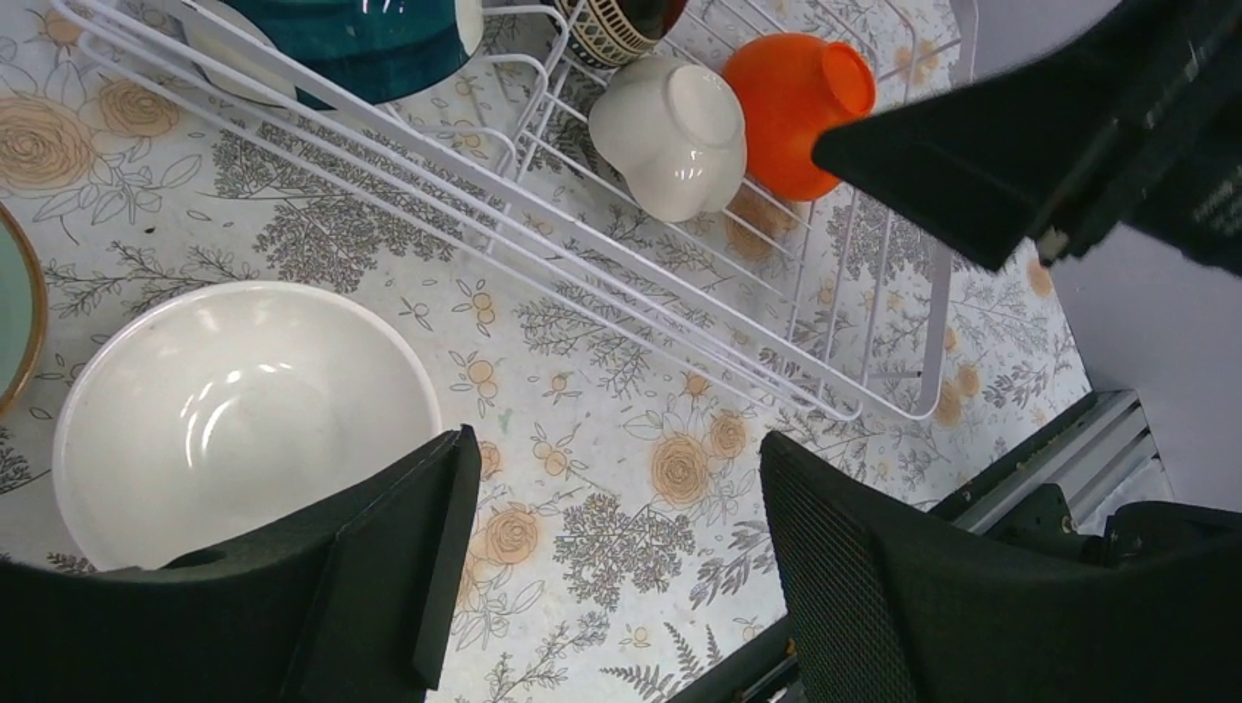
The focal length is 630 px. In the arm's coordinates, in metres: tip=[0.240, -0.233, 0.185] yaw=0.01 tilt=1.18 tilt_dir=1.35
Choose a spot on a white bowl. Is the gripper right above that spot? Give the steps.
White bowl: at (235, 418)
Where the gripper would land: (434, 475)
Offset right in the picture ≈ -0.085 m
Offset up in the picture ≈ 0.020 m
Picture right, in the arm's axes = (cos(yaw), sin(yaw)) = (cos(0.01), sin(0.01)) = (1.000, 0.010)
Picture up, in the arm's axes = (-sin(yaw), cos(yaw)) = (-0.010, 1.000)
Move = offset right * picture right + offset up * picture up = -0.085 * (1.000, 0.010) + 0.020 * (-0.010, 1.000) = (-0.085, 0.019) m
Goal = tip + move = (0.240, -0.233) + (-0.085, 0.019) = (0.155, -0.214) m
Length of the move = sqrt((-0.085)^2 + 0.019^2) = 0.087 m
Lined up (within 0.02 m)? 0.087 >= 0.02, so no
